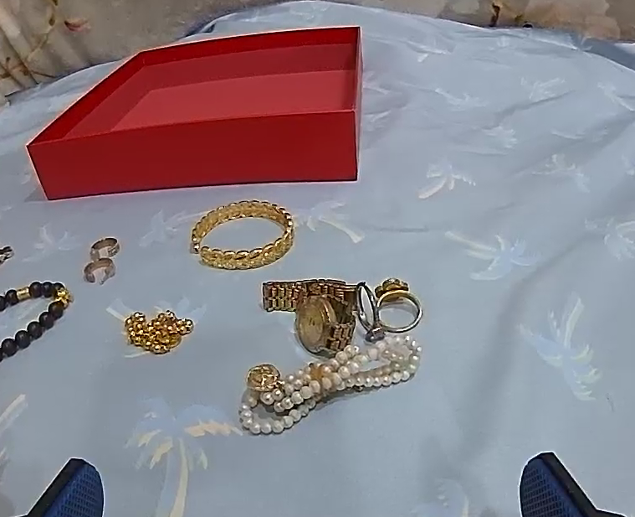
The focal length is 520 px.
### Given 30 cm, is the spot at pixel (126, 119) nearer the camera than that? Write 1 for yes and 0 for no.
0

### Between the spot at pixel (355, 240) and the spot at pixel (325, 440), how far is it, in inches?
5.1 in

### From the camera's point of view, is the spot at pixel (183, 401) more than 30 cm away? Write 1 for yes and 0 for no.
0

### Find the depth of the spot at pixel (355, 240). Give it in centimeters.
That's 27.7 cm.

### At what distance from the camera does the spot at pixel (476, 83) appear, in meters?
Close to 0.478 m.

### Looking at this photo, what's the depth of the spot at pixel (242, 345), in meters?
Roughly 0.215 m.

